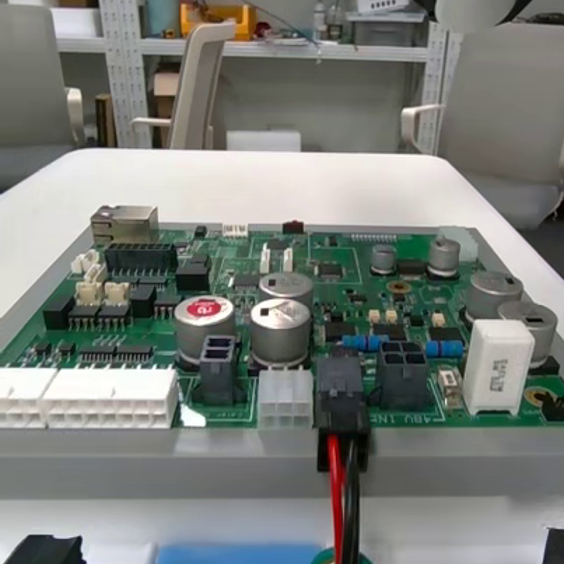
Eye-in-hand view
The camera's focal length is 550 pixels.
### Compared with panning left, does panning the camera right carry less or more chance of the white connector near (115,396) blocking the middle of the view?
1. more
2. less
2

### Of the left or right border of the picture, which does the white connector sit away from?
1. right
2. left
1

